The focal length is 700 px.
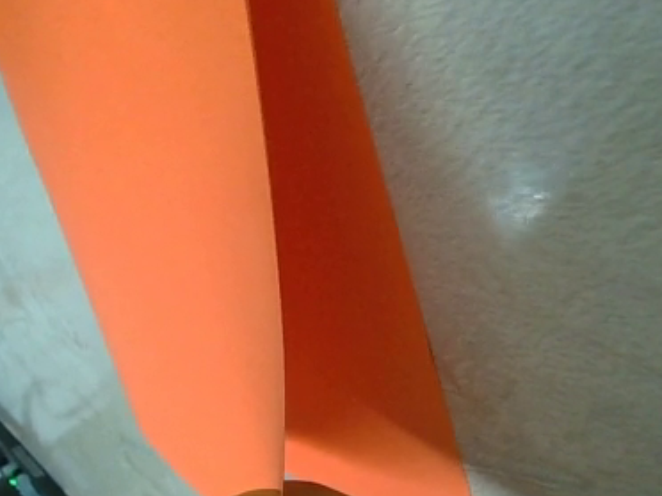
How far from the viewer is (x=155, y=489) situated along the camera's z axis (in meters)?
0.234

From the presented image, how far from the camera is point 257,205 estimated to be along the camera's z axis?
97 mm

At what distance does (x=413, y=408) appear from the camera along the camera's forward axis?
0.095 metres

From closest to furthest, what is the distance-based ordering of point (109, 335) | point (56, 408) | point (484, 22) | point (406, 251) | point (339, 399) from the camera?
point (484, 22)
point (406, 251)
point (339, 399)
point (109, 335)
point (56, 408)

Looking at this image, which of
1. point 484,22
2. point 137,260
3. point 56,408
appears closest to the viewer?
point 484,22

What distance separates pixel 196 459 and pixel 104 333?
42 mm

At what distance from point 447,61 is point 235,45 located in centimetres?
3.0

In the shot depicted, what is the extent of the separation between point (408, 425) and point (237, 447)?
61mm

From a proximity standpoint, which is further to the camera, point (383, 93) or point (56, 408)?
point (56, 408)

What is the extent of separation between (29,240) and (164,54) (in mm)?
124

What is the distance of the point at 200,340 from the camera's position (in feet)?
0.443

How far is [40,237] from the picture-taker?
0.621 ft

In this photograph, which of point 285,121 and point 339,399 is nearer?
point 285,121

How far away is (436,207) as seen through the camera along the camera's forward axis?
0.247 feet

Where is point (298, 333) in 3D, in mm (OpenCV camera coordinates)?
(-5, 13, 105)

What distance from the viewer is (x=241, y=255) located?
107 millimetres

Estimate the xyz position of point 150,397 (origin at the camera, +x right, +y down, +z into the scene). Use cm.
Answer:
(-4.7, 3.9, 17.9)

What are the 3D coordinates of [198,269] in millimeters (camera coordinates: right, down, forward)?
(-23, 4, 120)

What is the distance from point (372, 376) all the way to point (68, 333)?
0.150 metres

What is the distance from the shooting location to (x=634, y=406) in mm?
69

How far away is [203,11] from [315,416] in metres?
0.064

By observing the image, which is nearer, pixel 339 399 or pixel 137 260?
pixel 339 399

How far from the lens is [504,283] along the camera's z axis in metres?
0.074
